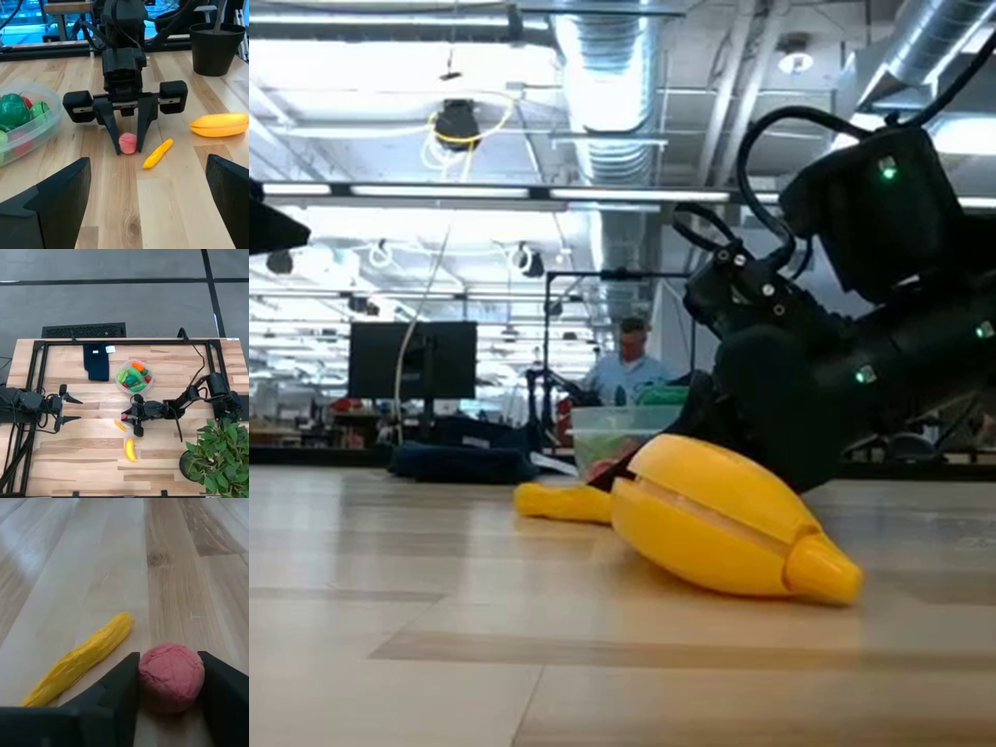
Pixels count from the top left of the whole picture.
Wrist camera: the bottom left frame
Relative to the camera, the yellow pepper @ <79, 661> sits at a depth of 10.4 cm.
The true width of the small red strawberry @ <171, 677> is 2.4 cm.
The camera is separated from the small red strawberry @ <171, 677> by 8.6 cm.
